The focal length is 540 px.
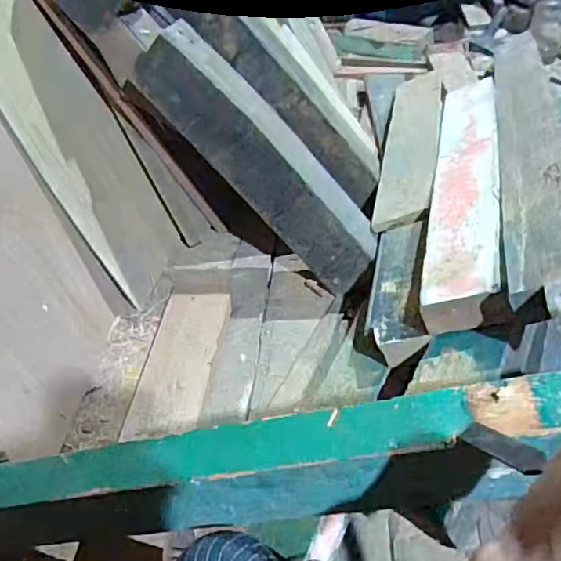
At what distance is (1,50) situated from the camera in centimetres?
72.3

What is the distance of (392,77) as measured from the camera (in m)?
1.448

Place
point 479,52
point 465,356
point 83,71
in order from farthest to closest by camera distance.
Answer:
point 479,52 → point 83,71 → point 465,356

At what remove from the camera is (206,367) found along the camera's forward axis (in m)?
0.808

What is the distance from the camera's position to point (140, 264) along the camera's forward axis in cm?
95.3

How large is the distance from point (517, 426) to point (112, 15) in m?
0.733

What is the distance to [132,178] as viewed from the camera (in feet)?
3.091

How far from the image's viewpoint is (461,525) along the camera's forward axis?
18.98 inches

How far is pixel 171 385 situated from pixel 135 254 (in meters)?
0.274

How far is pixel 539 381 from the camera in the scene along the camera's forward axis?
1.427 ft

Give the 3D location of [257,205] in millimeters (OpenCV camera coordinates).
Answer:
(-38, -122, 879)

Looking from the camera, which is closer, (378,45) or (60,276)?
(60,276)

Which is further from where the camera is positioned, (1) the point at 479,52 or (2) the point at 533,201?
(1) the point at 479,52

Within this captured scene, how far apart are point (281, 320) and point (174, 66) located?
0.437 metres

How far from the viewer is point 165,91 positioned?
2.658ft

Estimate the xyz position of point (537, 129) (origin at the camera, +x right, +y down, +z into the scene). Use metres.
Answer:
(0.422, -0.248, 0.883)

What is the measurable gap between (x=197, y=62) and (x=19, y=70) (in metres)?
0.247

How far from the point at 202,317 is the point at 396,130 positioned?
63.2 cm

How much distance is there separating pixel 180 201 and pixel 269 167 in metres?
0.260

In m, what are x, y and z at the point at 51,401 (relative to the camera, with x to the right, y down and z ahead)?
(-0.324, 0.171, 0.761)

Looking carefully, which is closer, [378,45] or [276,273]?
[276,273]

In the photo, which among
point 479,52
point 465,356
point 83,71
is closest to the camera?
point 465,356

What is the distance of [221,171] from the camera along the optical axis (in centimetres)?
87.6
